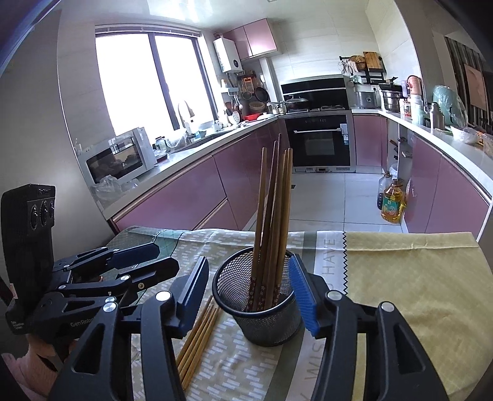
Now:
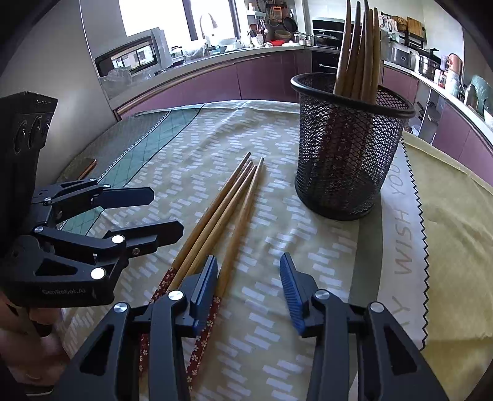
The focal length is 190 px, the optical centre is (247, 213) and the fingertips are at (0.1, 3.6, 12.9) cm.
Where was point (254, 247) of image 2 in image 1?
[213, 365]
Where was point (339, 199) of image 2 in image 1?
[264, 334]
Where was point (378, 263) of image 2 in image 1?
[291, 374]
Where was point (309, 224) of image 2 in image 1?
[246, 351]
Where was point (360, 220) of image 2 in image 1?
[283, 345]
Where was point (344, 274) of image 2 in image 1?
[265, 381]
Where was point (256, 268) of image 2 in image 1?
[214, 376]
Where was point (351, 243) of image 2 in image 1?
[273, 362]
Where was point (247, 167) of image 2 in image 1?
[210, 309]
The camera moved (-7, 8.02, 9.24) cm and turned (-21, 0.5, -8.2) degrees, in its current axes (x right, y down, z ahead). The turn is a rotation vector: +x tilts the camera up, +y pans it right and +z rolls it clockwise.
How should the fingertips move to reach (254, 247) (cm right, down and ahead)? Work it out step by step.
In image 1: (213, 365)
Lens distortion: too large to triangulate
Depth by eye ≈ 13.7 cm
Right of the camera = (x − centre x) × depth / focal length = (254 − 247) × 13.7 / 190 = 0.5 cm
Down from the camera = (y − centre y) × depth / focal length = (247 − 213) × 13.7 / 190 = 2.5 cm
From the fingertips = (right, down, depth) − fingertips = (0.5, 2.5, 13.7) − (0.1, 3.6, 12.9) = (0.4, -1.1, 0.8) cm
Between the fingers? maybe
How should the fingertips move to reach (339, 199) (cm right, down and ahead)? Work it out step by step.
In image 1: (264, 334)
Lens distortion: too large to triangulate
Depth by eye ≈ 12.8 cm
Right of the camera ≈ 6.7 cm
Down from the camera ≈ -1.0 cm
From the fingertips = (right, down, depth) − fingertips = (6.7, -1.0, 12.8) − (0.1, 3.6, 12.9) = (6.6, -4.6, -0.1) cm
Between the fingers? no
